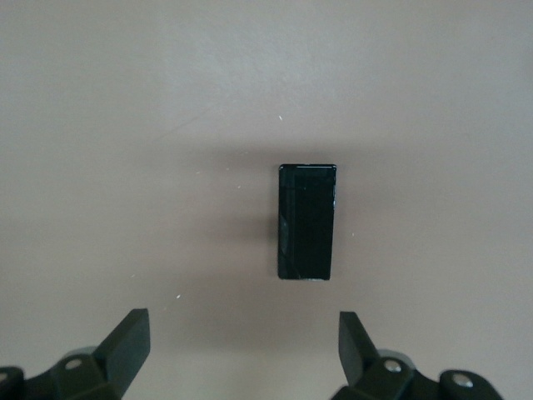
Only counting the approach direction, the slim black rectangular phone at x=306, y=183 is forward of the fingertip plane by 245 mm.
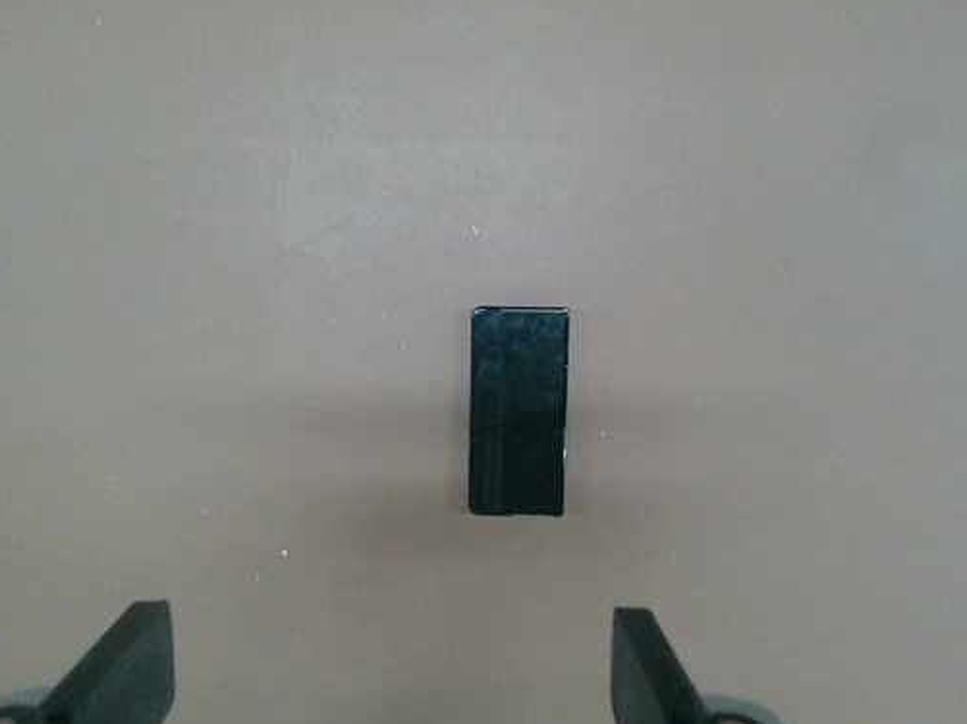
Only counting the approach direction, the slim black rectangular phone at x=518, y=344 is forward of the fingertip plane by 387 mm.
